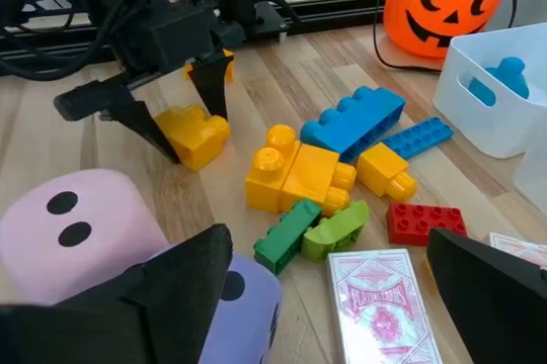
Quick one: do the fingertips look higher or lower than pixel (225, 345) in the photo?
Higher.
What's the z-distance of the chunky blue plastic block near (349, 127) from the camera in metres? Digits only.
0.343
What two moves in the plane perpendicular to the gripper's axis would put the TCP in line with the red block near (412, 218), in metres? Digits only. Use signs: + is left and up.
[-0.089, -0.074]
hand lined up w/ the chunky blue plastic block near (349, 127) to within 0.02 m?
No.
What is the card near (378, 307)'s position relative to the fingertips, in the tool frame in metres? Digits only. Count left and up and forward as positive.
[-0.047, -0.112, 0.096]
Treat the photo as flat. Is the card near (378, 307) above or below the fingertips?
Below.
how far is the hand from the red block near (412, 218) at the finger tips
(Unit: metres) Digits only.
0.201
